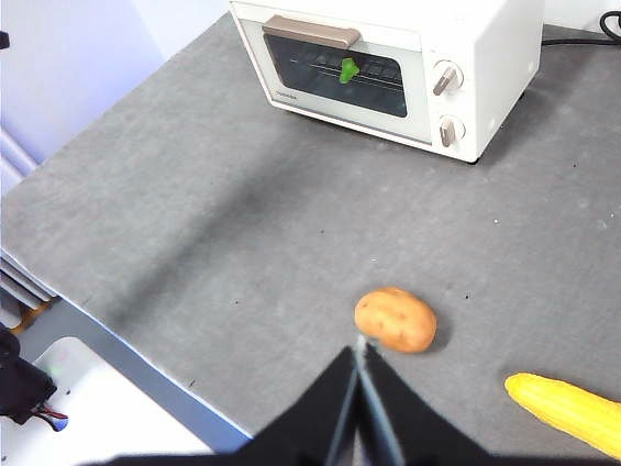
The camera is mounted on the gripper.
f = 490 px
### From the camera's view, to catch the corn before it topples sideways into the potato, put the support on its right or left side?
left

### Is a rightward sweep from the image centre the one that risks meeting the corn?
yes

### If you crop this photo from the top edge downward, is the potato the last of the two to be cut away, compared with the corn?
no

